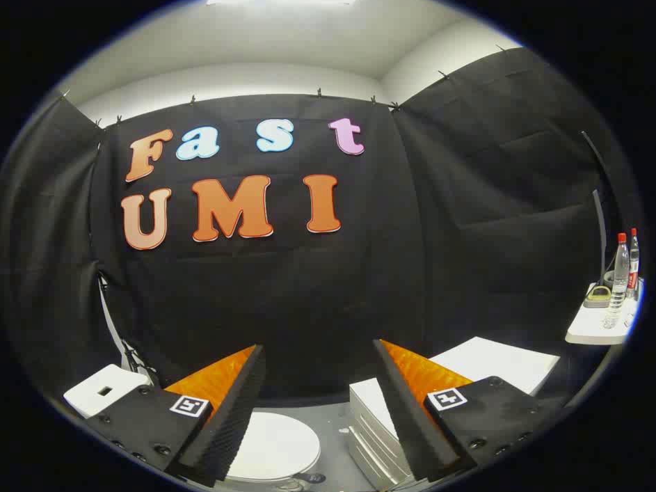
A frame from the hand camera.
If I'm looking through this camera, how far away is the point at <308, 86>? [millimeters] Approximately 1171 mm.
If I'm looking through this camera, how far away is the point at <394, 101>? [millimeters] Approximately 1349 mm.
If I'm looking through this camera, how far away is the point at <292, 242>? [millimeters] Approximately 996 mm.
